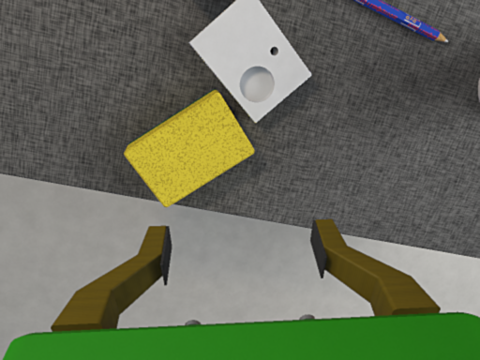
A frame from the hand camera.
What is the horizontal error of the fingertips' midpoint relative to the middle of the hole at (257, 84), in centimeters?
6.3 cm
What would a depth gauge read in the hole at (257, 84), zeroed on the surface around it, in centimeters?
1.0 cm
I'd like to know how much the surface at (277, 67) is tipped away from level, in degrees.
0°
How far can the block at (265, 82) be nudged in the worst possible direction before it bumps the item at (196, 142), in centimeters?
0.8 cm
